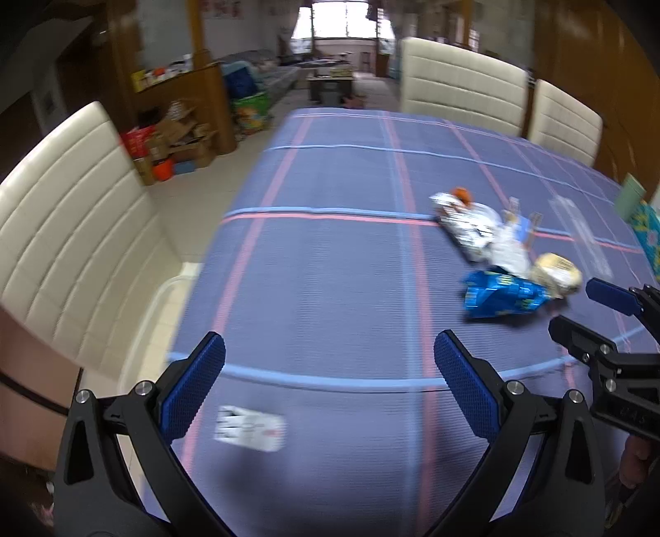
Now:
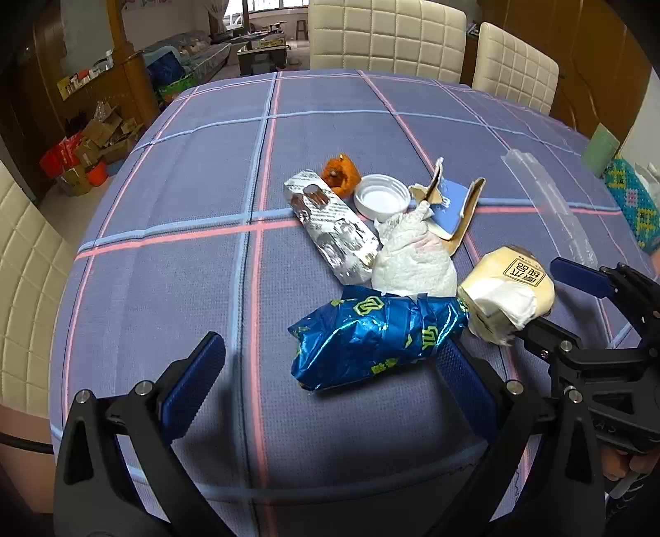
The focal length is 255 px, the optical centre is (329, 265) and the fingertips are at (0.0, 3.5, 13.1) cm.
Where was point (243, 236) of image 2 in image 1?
[399, 226]
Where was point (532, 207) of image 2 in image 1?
[569, 237]
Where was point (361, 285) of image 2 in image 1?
[483, 261]
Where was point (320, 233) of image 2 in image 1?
[459, 228]
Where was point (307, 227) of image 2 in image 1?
[447, 225]
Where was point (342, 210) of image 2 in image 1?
[472, 218]
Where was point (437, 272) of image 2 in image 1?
[525, 259]
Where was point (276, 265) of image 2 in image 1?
[428, 246]
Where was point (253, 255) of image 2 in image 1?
[410, 238]
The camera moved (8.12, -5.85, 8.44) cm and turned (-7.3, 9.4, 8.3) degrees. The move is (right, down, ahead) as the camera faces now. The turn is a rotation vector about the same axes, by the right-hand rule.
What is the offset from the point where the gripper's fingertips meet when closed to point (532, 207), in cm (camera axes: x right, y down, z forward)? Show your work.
In image 1: (569, 237)
Lens distortion: too large to triangulate
Depth ≈ 19.4 cm
Right of the camera ≈ 20.8 cm
Down from the camera ≈ -5.9 cm
From the fingertips = (right, down, depth) - fingertips = (20.8, -5.9, 19.4) - (0.0, 3.5, 13.1) = (20.8, -9.4, 6.3) cm
Between the fingers? no
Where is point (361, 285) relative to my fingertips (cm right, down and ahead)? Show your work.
In image 1: (483, 261)
Lens distortion: noticeable, but triangulation still works here
Corrected for the turn = (483, 261) rotated by (7.3, -9.4, -8.3) degrees = (428, 212)
Shift in y = 212 - 285 = -73 px
Pixels from centre = 212 - 265 = -53 px
Depth = (focal length · move down - pixels from centre · move ahead) / shift = (255 · (-5.85) - (-53) · 8.44) / (-73) = (-1491.75 - (-447.32)) / (-73) = -1044.43 / (-73) = 14.3 cm
Right of the camera = (x - centre x) · depth / focal length = (361 - 329) · 14.3 / 255 = 1.8 cm
Down from the camera = (y - centre y) · depth / focal length = (285 - 265) · 14.3 / 255 = 1.1 cm
From the fingertips = (right, down, depth) - fingertips = (1.8, 1.1, 14.3) - (0.0, 3.5, 13.1) = (1.8, -2.4, 1.2) cm
Between the fingers? no
